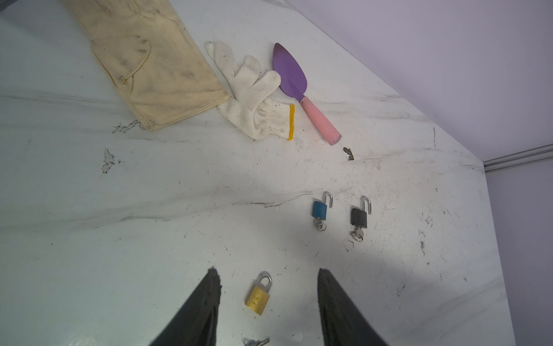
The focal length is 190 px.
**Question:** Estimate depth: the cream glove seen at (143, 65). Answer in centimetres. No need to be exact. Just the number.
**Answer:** 27

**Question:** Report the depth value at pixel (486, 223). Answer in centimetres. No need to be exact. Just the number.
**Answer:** 57

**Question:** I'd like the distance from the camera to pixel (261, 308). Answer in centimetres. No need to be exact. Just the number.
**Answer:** 25

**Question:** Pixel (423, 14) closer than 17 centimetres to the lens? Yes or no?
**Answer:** No

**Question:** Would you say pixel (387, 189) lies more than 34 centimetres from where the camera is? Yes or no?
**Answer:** Yes

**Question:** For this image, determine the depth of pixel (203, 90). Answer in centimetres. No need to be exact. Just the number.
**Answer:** 30

